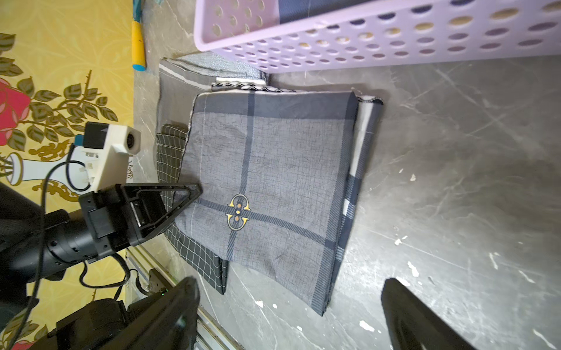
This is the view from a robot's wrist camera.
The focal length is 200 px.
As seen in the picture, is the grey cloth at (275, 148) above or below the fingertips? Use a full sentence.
The grey cloth at (275, 148) appears above the fingertips in the picture.
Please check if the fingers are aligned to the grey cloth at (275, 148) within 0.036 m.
yes
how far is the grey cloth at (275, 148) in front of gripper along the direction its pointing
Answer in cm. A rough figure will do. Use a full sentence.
Depth-wise, along the approach, the grey cloth at (275, 148) lies in front of the fingers by 14 cm.
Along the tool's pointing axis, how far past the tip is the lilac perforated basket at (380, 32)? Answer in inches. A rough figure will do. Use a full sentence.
Ignoring sideways offset, the lilac perforated basket at (380, 32) is ahead of the fingertips along the gripper's axis by 3 in.
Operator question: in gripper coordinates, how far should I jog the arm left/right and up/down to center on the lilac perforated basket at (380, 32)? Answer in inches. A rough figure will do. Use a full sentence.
To center the lilac perforated basket at (380, 32) on the tool axis, the gripper moves 2 in to the right and 4 in up.
